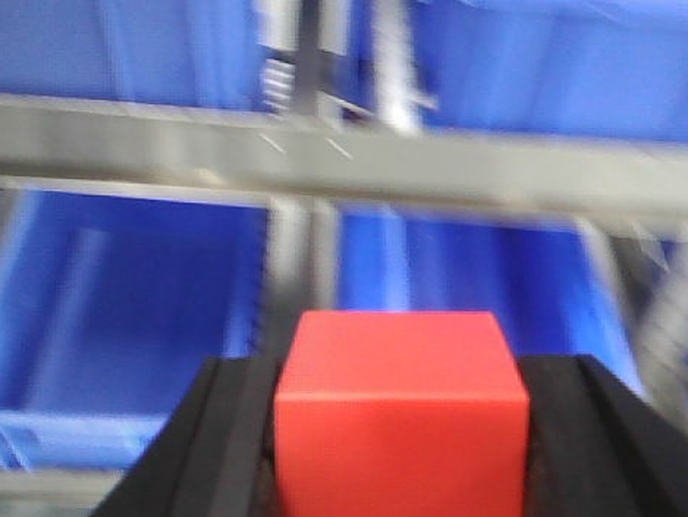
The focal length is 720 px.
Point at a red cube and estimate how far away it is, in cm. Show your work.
Pixel: (402, 409)
Endpoints: (276, 448), (525, 448)
Size in the image = 525 - 276 = 249 px
Physical size: about 3.2 cm
Depth = focal length * physical size / size in the image = 720 * 3.2 / 249 = 9.3 cm
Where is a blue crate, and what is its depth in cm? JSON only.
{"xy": [106, 303], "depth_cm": 109.8}
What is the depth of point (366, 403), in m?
0.092
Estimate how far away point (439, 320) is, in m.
0.114
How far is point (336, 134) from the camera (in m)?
0.656
